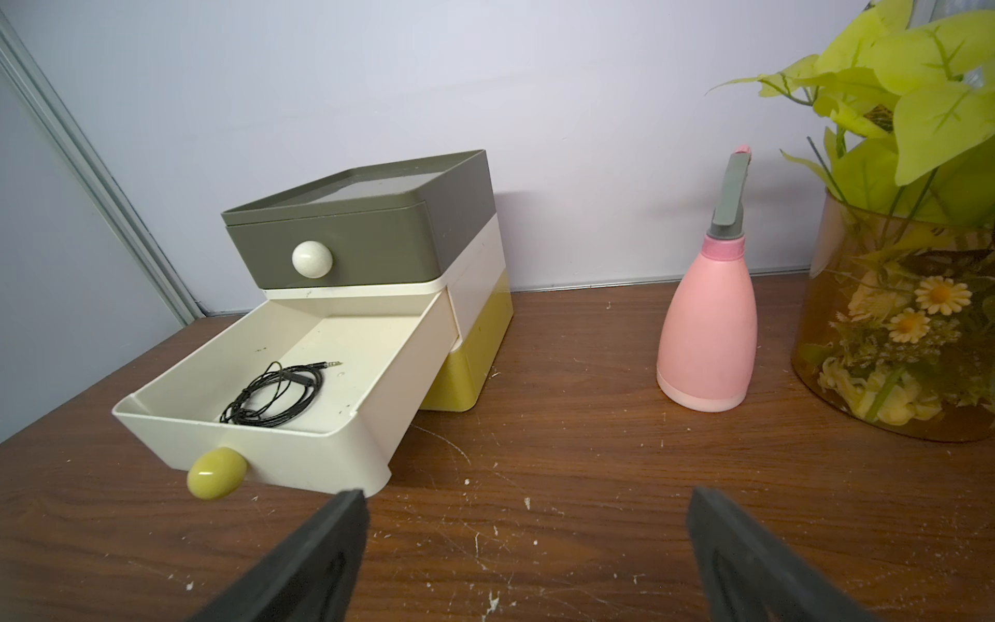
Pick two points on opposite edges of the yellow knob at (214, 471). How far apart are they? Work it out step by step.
True size ≈ 2.9 cm
Edge pixels: (200, 457), (233, 491)
Size in the image = √((233 − 200)² + (491 − 457)²) = 47 px
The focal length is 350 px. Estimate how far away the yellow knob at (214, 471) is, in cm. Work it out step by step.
Depth = focal length × true size ÷ size in the image = 350 × 2.9 ÷ 47 = 21.6 cm
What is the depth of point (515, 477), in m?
0.31
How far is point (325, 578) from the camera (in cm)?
7.8
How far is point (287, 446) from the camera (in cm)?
21.6
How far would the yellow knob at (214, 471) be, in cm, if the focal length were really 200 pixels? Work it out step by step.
Depth = focal length × true size ÷ size in the image = 200 × 2.9 ÷ 47 = 12.3 cm
